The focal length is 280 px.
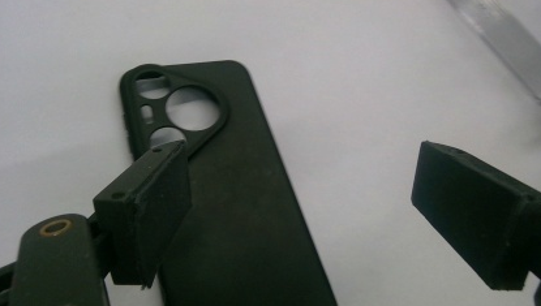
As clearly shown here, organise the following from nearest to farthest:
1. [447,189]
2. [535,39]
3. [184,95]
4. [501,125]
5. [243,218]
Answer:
[447,189] → [243,218] → [184,95] → [501,125] → [535,39]

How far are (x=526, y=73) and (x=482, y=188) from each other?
325 millimetres

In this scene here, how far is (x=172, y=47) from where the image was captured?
0.19 meters

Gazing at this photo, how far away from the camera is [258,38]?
0.21m

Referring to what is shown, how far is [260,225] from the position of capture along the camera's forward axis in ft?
0.48

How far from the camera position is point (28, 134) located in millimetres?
141

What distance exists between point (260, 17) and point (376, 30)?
0.11 metres

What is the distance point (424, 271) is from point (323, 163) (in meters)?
0.09

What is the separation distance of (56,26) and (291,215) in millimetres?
177

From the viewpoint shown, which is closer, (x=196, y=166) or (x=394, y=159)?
(x=196, y=166)

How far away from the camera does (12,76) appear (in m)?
0.15

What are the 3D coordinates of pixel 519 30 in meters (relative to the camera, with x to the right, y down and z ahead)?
(0.292, -0.144, 0.327)

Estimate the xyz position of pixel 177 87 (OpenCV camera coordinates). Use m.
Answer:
(-0.054, -0.038, 0.164)

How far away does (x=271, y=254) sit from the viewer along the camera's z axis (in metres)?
0.14

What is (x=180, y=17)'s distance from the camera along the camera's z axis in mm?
198

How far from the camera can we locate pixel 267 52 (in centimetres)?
20.8

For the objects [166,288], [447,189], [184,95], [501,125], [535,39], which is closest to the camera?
[447,189]

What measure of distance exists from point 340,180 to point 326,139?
0.03 meters

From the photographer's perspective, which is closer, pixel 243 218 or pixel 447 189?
pixel 447 189

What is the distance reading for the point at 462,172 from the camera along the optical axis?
8.0 cm

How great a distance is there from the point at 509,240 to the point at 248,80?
152 mm

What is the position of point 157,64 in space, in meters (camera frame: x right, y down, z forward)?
(-0.071, -0.056, 0.178)

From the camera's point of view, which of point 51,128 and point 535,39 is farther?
point 535,39
